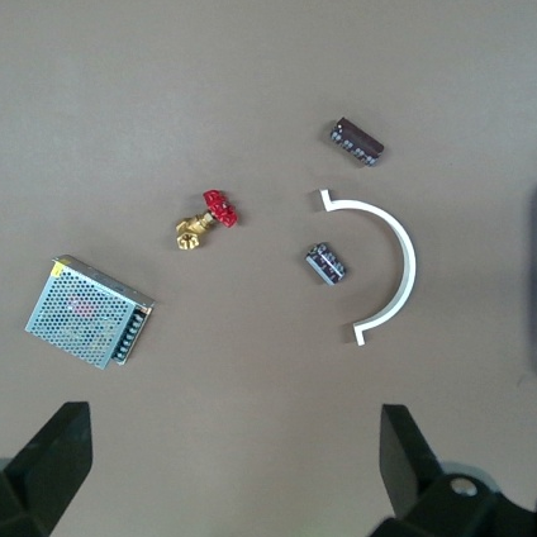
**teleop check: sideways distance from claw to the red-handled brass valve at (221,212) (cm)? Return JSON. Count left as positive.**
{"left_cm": 4.2}

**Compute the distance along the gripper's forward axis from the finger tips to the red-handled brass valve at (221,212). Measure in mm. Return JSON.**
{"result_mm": 410}

